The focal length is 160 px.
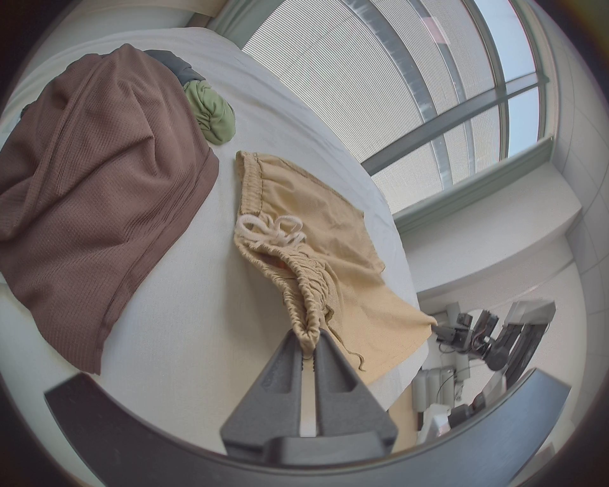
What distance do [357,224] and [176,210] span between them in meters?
0.471

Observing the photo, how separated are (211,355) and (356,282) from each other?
0.276 m

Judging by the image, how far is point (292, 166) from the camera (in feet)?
1.080

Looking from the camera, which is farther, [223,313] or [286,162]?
[286,162]

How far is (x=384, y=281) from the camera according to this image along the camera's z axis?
517 millimetres

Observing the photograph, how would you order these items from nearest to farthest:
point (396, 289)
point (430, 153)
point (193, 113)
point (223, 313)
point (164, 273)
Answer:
point (164, 273), point (223, 313), point (193, 113), point (396, 289), point (430, 153)

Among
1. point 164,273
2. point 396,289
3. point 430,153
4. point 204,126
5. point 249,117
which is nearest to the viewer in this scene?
point 164,273

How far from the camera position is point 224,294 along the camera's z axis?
0.160m

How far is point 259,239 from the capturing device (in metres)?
0.172

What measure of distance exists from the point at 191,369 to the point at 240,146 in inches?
12.96

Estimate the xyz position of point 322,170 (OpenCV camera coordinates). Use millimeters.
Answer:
(56, -228, 484)

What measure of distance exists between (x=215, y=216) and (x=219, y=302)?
0.338 feet

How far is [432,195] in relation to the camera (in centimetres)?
152.2

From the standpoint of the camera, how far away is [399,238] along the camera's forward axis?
46.28 inches

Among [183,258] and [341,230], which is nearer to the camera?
[183,258]

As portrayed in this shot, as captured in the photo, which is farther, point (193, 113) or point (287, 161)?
point (287, 161)

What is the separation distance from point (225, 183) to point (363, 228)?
0.447 metres

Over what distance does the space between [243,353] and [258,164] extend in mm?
259

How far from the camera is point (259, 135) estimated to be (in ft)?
1.030

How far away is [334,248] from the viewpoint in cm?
30.1

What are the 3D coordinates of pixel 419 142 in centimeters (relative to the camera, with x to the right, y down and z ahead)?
(95.3, -84.0, 105.7)

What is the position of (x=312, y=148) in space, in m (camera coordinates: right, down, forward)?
(0.028, -0.320, 0.504)

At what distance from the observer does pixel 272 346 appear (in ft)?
0.567
